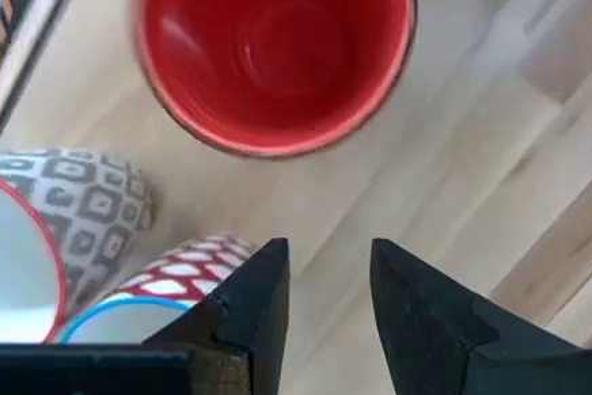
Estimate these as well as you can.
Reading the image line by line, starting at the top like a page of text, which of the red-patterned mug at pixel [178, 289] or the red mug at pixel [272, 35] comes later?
The red-patterned mug
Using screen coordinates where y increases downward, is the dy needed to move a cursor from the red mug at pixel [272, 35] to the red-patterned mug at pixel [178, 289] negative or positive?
Positive
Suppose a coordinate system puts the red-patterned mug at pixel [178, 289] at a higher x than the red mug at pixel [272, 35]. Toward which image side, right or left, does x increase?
Left
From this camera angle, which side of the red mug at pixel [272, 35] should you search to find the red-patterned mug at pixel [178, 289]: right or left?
Left
